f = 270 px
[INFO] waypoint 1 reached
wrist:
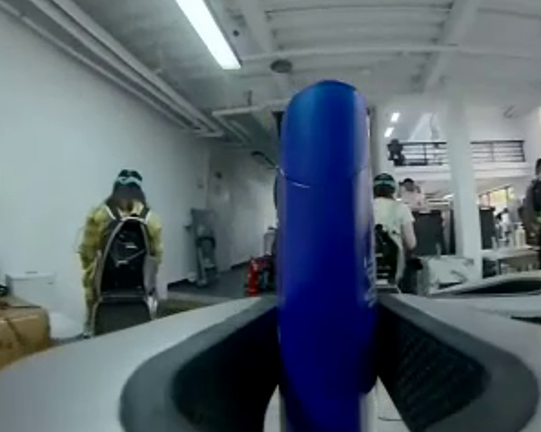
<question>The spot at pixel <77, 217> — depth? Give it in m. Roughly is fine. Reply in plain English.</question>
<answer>Somewhere near 2.3 m.</answer>
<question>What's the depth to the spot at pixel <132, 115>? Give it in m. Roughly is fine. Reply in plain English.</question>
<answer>Depth: 2.8 m.</answer>
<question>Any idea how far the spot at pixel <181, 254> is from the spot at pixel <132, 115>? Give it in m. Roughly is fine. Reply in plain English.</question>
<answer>Approximately 1.9 m.</answer>
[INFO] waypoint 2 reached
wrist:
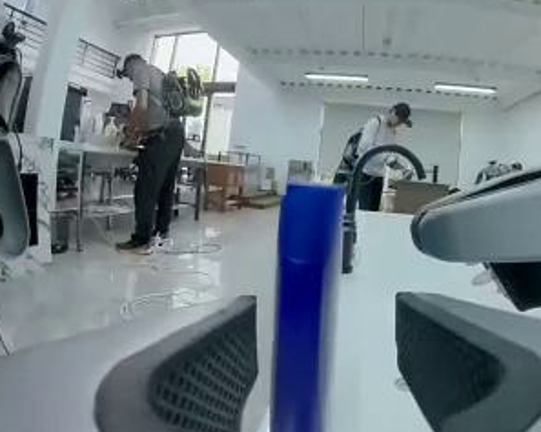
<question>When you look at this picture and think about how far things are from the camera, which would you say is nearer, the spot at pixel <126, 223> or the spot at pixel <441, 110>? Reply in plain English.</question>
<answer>Looks like the spot at pixel <126, 223>.</answer>
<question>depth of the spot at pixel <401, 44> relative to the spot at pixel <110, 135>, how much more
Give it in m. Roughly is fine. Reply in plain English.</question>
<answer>Approximately 0.9 m.</answer>
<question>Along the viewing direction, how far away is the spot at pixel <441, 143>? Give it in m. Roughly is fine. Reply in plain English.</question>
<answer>That's 4.3 m.</answer>
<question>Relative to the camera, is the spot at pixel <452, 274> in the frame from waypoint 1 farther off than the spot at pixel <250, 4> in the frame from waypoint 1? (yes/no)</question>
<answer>yes</answer>
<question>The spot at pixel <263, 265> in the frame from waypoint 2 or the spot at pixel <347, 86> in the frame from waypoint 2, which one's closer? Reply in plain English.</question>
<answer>It looks like the spot at pixel <263, 265> in the frame from waypoint 2 is nearer.</answer>
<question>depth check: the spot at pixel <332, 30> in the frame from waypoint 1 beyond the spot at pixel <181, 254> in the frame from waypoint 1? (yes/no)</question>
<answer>no</answer>
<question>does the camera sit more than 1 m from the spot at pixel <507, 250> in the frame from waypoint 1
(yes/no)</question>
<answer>yes</answer>
